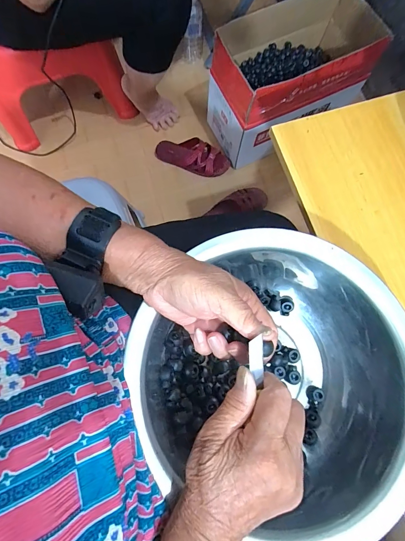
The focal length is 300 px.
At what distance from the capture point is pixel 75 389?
0.189 metres

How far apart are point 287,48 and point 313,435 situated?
93.6cm

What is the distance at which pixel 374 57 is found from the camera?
0.709m

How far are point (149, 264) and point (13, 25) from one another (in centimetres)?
69.6

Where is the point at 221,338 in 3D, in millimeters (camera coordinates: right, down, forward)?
(17, 61, 276)

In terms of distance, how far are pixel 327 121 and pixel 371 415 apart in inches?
14.48

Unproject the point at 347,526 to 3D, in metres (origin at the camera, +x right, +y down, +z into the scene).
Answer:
(0.124, 0.218, 0.271)

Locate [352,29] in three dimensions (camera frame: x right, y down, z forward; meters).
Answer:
(0.404, -0.654, 0.780)

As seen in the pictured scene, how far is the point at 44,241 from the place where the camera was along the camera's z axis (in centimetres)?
24.9

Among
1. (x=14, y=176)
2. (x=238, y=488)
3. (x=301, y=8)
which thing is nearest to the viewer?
(x=238, y=488)

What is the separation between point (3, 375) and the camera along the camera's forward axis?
0.156 meters

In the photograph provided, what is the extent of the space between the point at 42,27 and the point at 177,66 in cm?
54.0

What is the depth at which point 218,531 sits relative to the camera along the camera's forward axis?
0.221m

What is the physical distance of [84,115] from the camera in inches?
37.64

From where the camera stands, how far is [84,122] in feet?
3.051

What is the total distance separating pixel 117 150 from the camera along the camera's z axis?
947 millimetres

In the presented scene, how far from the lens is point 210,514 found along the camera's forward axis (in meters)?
0.222

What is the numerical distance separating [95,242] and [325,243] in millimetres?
237

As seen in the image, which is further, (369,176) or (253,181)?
(253,181)

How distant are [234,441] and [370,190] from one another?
34.5 cm

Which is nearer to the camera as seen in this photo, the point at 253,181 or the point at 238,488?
the point at 238,488

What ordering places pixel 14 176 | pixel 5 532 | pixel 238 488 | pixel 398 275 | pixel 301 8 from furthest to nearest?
pixel 301 8
pixel 398 275
pixel 14 176
pixel 238 488
pixel 5 532

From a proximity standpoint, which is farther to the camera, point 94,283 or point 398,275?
point 398,275
